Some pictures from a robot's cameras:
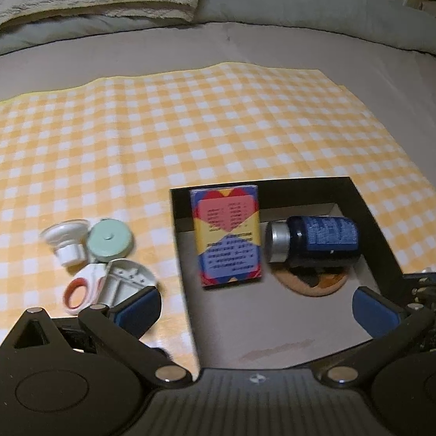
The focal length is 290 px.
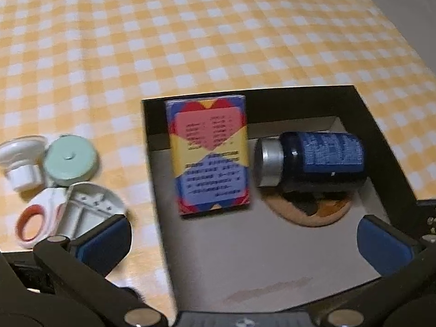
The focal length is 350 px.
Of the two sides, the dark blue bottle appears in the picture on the right.
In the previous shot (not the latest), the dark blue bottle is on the right.
